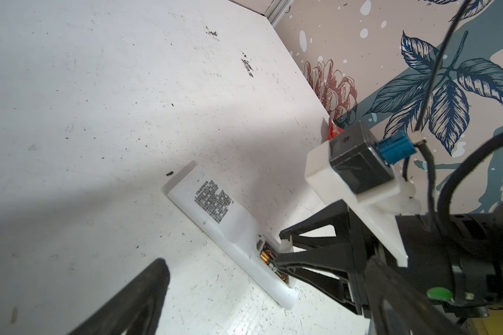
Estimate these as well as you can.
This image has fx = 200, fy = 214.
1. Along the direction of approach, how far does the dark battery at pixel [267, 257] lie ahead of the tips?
9.3 centimetres
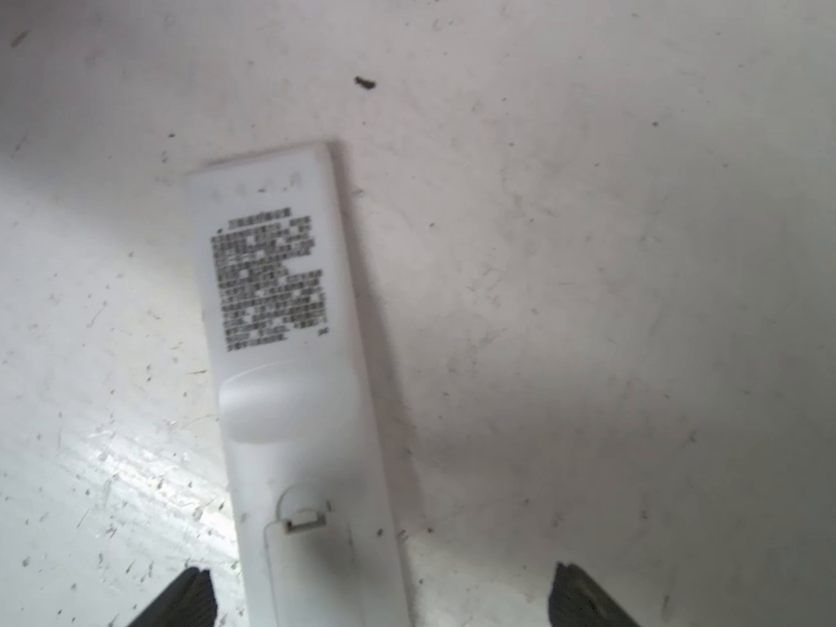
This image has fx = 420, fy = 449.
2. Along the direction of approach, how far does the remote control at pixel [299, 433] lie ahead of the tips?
4.1 centimetres
